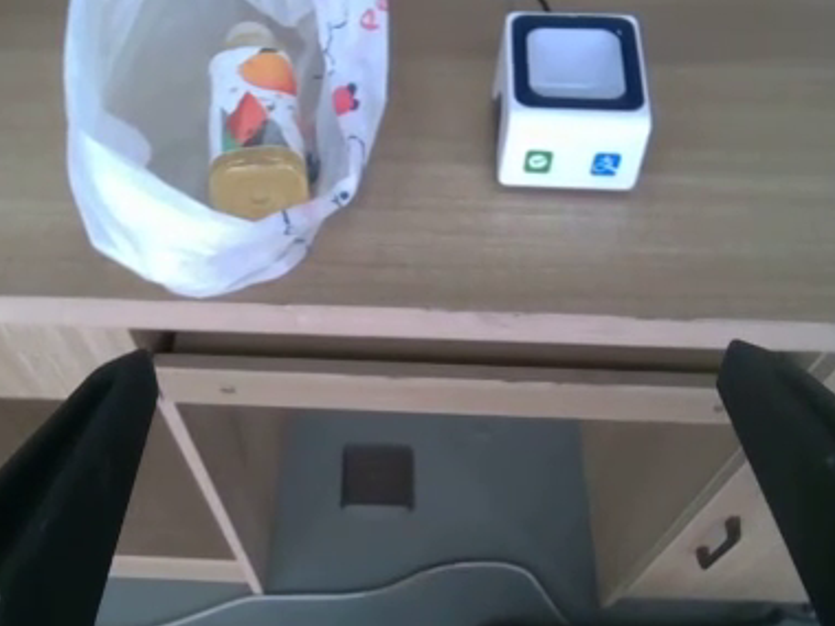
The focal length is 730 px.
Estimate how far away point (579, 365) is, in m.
0.556
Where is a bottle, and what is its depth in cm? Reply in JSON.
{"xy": [258, 135], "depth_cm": 44.9}
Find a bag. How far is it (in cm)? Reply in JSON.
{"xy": [143, 38], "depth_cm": 51.3}
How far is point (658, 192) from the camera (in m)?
0.511
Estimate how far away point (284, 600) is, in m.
1.085
